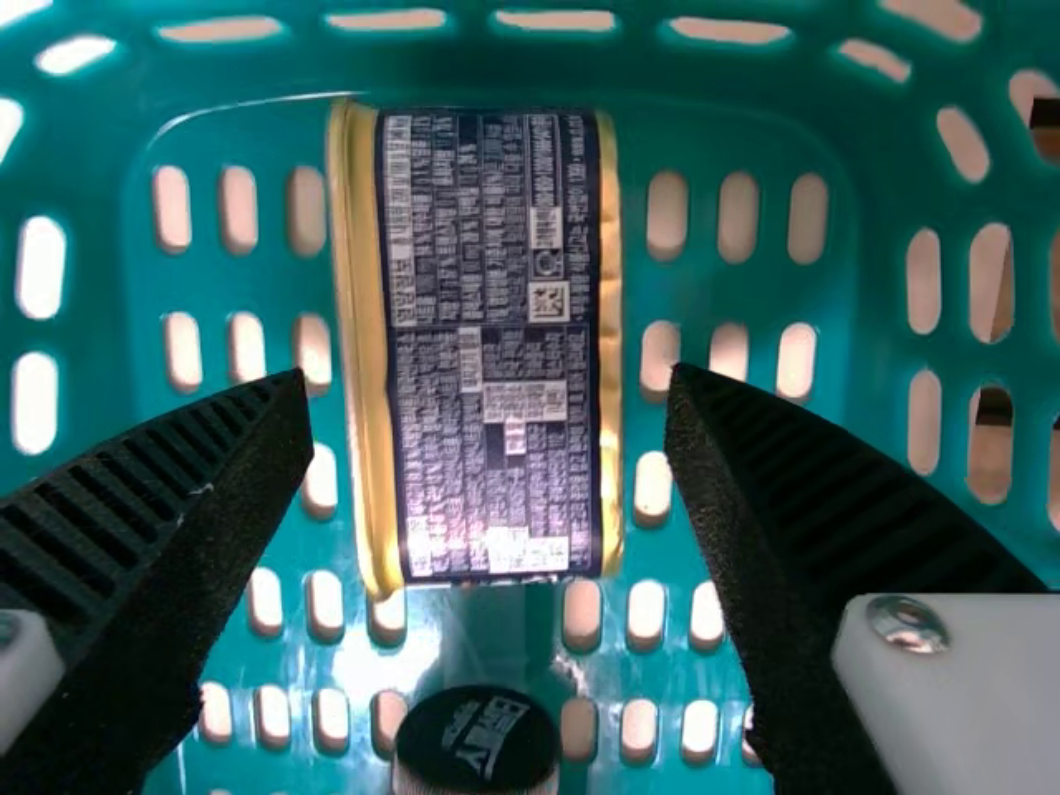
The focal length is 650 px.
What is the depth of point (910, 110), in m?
0.130
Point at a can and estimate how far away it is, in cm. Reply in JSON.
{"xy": [499, 348], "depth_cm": 11.5}
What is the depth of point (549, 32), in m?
0.132
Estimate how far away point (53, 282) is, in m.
0.151
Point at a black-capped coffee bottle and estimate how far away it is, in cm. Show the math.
Position in the image: (477, 741)
Edges: (396, 739), (558, 739)
Span in the image = 558 − 396 = 162 px
Real span ≈ 3.9 cm
Depth = focal length × real span ÷ span in the image = 650 × 3.9 ÷ 162 = 15.6 cm
